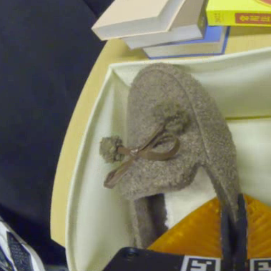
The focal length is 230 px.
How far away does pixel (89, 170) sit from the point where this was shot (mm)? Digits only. 213
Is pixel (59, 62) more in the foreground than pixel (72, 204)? no
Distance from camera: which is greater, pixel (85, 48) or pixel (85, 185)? pixel (85, 48)
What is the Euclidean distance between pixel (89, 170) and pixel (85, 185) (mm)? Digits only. 17
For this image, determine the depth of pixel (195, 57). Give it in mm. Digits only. 390
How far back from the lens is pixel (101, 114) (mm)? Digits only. 230
